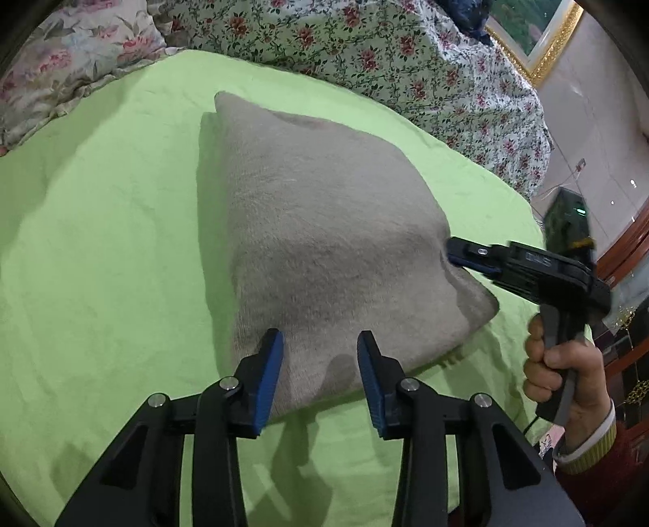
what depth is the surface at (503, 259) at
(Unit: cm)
16.8 cm.
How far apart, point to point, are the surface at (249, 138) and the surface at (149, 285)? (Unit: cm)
12.4 cm.
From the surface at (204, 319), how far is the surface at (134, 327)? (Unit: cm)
4.5 cm.
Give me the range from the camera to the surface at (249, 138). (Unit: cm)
16.1 cm.
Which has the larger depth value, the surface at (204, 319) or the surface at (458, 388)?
The surface at (458, 388).
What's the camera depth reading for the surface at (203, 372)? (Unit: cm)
12.0 cm.
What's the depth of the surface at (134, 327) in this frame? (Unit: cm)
11.4 cm.
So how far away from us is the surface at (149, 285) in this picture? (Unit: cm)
13.0 cm.
